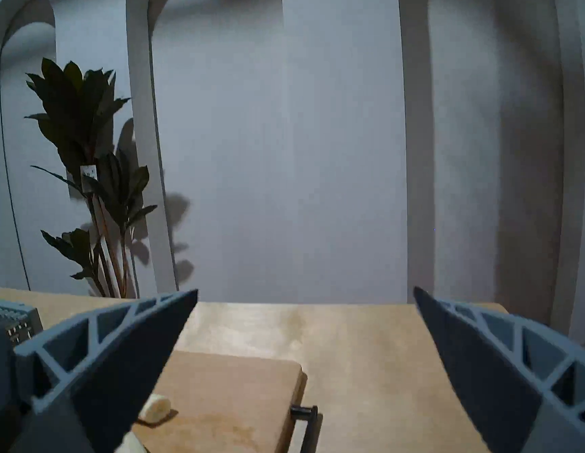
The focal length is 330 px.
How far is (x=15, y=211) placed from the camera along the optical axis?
2.112 metres

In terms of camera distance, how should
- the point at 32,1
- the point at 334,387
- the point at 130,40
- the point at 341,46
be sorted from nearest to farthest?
the point at 334,387 → the point at 341,46 → the point at 130,40 → the point at 32,1

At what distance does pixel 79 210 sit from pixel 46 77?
2.561 feet

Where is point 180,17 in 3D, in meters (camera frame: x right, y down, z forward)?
(-0.599, -1.094, 1.605)

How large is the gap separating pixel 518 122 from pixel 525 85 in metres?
0.178

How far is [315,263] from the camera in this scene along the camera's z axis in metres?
1.584

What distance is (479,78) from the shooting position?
4.606ft

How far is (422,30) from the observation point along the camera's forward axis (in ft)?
4.616

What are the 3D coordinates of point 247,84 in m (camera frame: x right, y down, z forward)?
(-0.233, -0.715, 1.618)

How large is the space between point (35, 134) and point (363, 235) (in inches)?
83.84

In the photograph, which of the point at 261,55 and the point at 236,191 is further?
the point at 236,191

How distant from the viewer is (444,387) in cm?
36.4

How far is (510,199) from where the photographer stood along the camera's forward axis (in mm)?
1496

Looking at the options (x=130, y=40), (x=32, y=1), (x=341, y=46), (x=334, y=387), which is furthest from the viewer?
(x=32, y=1)

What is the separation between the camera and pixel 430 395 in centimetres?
35.5

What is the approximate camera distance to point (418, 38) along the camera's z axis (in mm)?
1419

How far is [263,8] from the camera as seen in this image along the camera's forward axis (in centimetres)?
151.2

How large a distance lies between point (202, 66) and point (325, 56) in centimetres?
68.8

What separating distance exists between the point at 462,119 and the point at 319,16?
81.0cm

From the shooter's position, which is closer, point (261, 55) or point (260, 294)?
point (261, 55)

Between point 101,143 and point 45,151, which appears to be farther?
point 45,151

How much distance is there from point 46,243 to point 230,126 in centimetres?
154.0

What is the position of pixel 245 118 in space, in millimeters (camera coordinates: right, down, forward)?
(-244, -550, 1659)
